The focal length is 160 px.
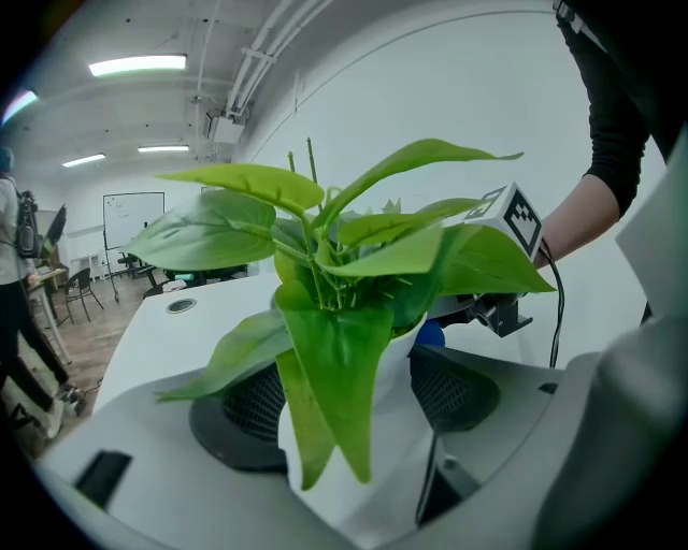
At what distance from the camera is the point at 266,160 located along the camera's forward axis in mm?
1841

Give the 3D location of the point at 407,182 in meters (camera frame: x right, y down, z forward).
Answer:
(0.288, -0.426, 0.685)

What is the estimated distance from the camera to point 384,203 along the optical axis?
79.3 centimetres

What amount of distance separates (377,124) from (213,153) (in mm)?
5025

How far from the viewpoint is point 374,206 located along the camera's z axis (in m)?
0.838

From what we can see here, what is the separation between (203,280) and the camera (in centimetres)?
125.6

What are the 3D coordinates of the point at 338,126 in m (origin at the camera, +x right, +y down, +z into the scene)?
(-0.060, -1.015, 0.905)

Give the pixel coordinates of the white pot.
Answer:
[395,367]

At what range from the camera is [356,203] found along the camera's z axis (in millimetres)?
924

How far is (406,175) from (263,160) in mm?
2223

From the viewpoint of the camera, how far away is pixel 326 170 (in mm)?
1058

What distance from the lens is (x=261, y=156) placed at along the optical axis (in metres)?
1.960

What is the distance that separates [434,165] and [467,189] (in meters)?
0.176

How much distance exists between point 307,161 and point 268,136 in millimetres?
1342

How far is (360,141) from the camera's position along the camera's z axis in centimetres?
81.6
